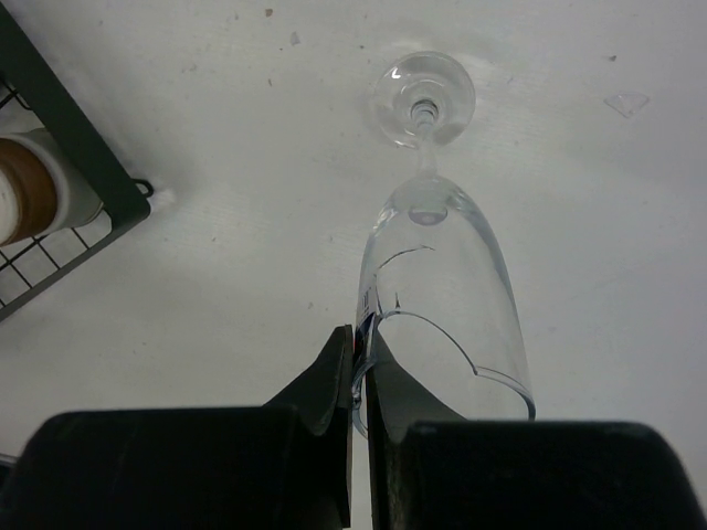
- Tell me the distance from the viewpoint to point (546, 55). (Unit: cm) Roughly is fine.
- roughly 30 centimetres
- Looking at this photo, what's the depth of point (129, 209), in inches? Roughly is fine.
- roughly 13 inches
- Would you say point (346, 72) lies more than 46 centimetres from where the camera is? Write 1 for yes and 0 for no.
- 0
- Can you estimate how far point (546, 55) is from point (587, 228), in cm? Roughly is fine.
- roughly 13 centimetres
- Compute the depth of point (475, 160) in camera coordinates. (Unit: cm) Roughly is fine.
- roughly 33 centimetres
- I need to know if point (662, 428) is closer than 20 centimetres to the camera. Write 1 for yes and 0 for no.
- 0
